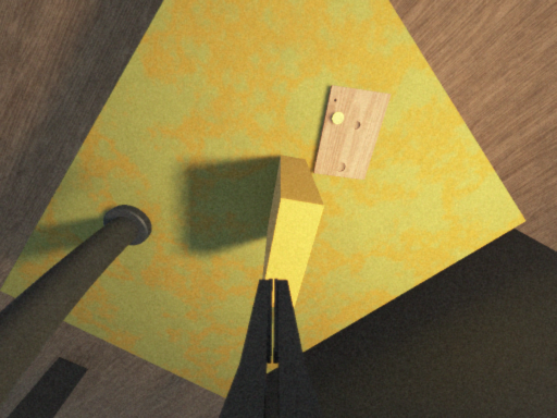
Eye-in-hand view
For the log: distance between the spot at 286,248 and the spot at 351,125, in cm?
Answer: 25.1 centimeters
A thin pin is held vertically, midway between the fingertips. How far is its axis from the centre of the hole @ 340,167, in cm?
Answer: 11.6 centimeters
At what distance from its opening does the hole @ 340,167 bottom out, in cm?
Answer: 0.5 centimeters
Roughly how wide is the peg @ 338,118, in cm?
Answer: 1.8 centimeters
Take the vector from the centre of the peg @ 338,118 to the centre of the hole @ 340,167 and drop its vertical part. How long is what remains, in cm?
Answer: 8.6 centimeters
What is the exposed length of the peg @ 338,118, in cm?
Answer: 0.8 centimeters
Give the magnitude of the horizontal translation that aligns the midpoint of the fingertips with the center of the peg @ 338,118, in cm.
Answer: 11.4 centimeters
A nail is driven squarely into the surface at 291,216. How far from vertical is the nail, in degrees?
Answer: 0 degrees
